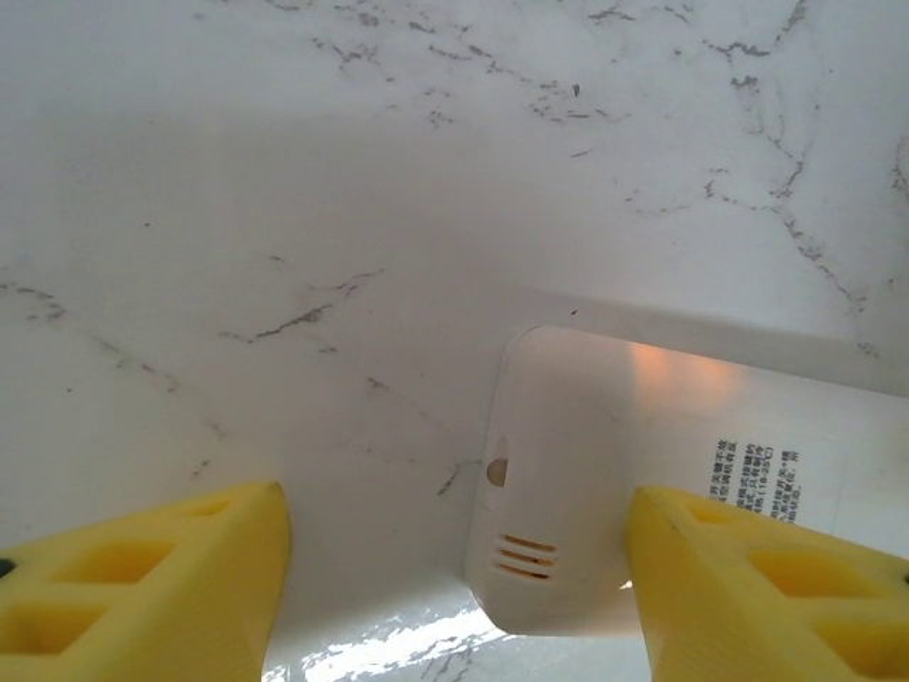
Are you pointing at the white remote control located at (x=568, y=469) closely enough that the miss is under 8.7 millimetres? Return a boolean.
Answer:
false
